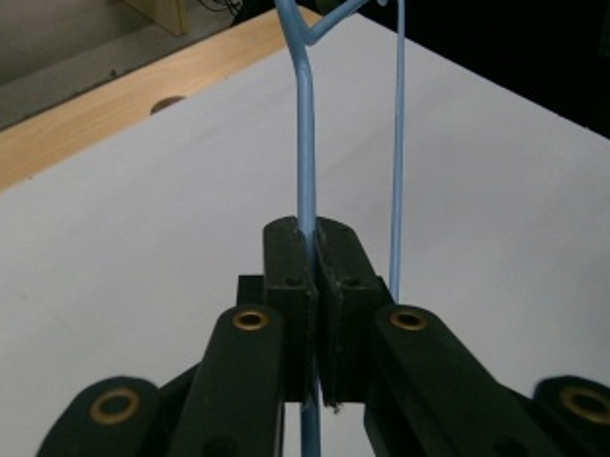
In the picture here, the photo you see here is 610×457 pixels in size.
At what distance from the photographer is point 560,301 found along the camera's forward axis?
291 mm

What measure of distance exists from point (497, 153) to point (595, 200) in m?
0.078

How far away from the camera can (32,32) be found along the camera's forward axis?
4.792ft

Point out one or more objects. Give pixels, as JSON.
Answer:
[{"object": "wire", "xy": [304, 141]}]

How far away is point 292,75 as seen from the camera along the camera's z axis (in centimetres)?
41.6

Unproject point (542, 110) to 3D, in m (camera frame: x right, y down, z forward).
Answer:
(0.217, -0.109, 0.412)

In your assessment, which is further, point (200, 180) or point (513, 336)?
point (200, 180)

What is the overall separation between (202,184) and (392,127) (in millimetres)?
175

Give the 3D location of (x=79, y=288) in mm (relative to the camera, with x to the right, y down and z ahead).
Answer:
(-147, 39, 262)

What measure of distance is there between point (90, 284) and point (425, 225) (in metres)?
0.236

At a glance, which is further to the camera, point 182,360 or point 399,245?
point 399,245

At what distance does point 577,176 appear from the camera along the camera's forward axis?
14.28 inches

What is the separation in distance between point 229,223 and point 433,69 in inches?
10.82

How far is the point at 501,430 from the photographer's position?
2.00 inches

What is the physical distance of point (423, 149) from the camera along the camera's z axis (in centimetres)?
36.8

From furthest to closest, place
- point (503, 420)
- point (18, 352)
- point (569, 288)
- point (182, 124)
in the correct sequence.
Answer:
point (182, 124), point (569, 288), point (18, 352), point (503, 420)

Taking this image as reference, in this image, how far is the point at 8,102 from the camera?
1.229 metres

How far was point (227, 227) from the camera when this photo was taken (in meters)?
0.302
